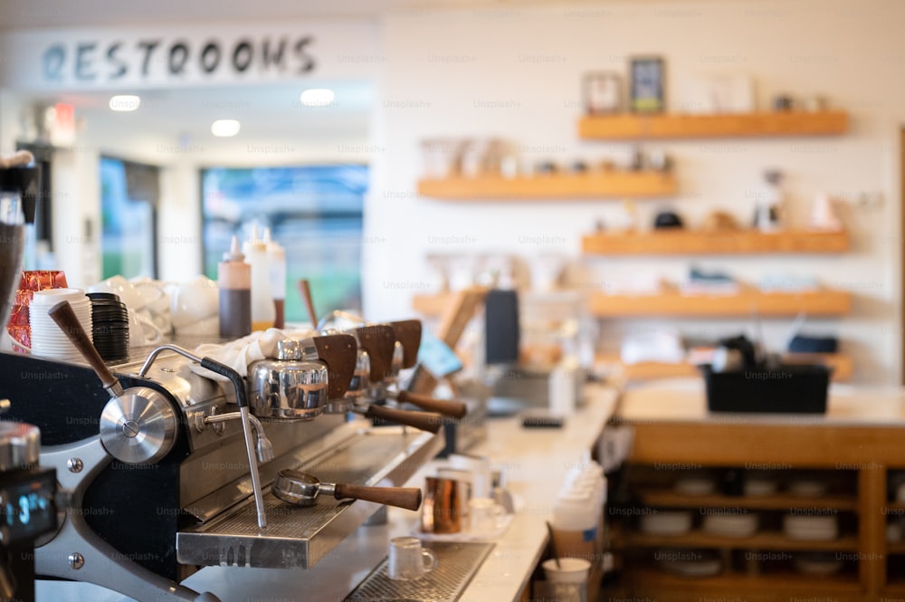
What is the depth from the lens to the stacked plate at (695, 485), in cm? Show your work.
Edges: (674, 484), (716, 485)
True size across the line of sight ≈ 16.5 cm
Size in pixels = √((716 − 674)² + (485 − 484)²) = 42 px
Focal length ≈ 970 px
Distance from the camera = focal length × true size / size in pixels = 970 × 16.5 / 42 = 381.1 cm
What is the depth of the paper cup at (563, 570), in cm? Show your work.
Edges: (542, 567), (590, 567)
True size across the line of sight ≈ 10.4 cm
Size in pixels = 590 − 542 = 48 px
Distance from the camera = focal length × true size / size in pixels = 970 × 10.4 / 48 = 210.2 cm
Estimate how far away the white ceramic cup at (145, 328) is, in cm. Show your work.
Edges: (132, 309), (132, 347)
True size across the line of sight ≈ 7.1 cm
Size in pixels = 347 − 309 = 38 px
Distance from the camera = focal length × true size / size in pixels = 970 × 7.1 / 38 = 181.2 cm
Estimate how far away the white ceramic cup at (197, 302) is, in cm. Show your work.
Edges: (198, 276), (197, 336)
True size across the line of sight ≈ 12.4 cm
Size in pixels = √((198 − 197)² + (336 − 276)²) = 60 px
Distance from the camera = focal length × true size / size in pixels = 970 × 12.4 / 60 = 200.5 cm
